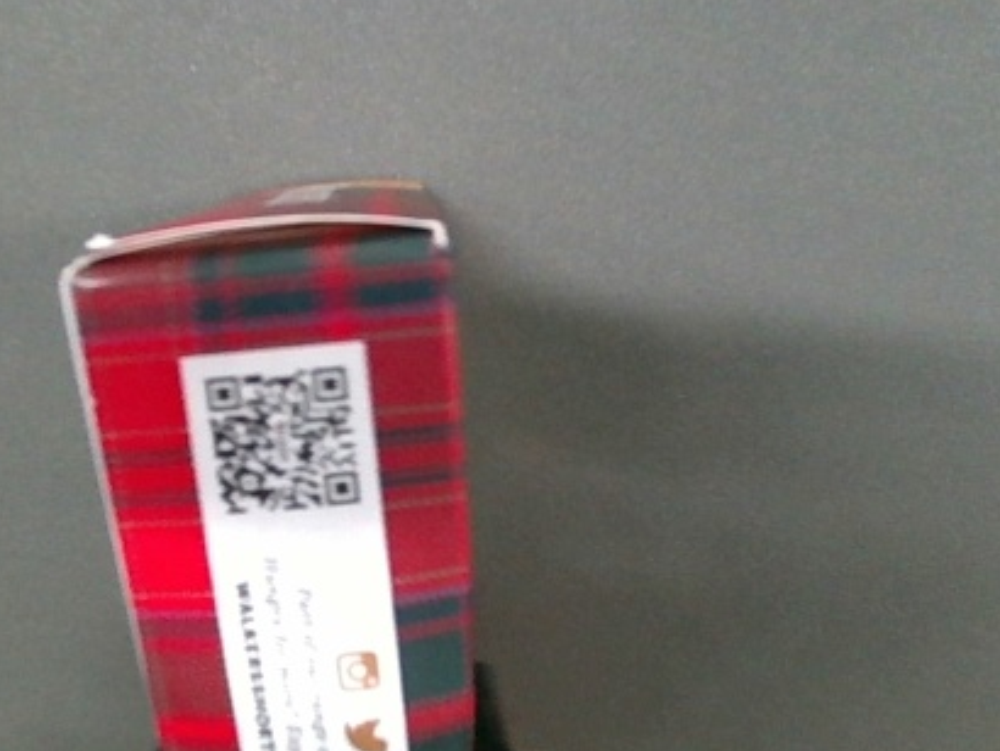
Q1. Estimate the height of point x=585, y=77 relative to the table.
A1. Its height is 0.0 in.

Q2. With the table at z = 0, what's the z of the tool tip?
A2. The tips are 2.0 in up.

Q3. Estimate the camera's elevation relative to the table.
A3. It's 7.6 in up.

